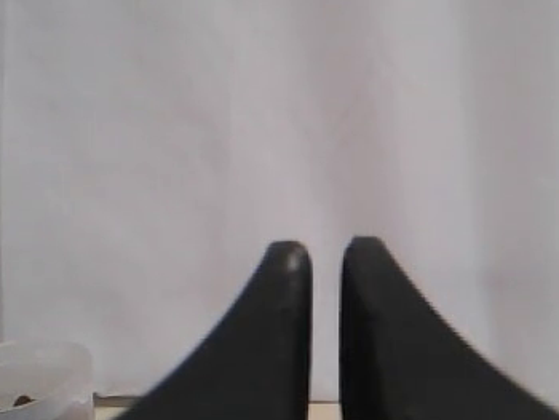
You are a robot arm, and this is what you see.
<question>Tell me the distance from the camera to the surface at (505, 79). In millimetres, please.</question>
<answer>613 mm.</answer>
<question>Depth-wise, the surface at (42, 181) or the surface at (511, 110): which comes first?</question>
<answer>The surface at (511, 110).</answer>
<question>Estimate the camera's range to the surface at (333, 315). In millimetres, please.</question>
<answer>701 mm.</answer>
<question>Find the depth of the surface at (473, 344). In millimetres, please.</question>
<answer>684 mm.</answer>
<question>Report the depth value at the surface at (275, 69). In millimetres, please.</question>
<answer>644 mm.</answer>
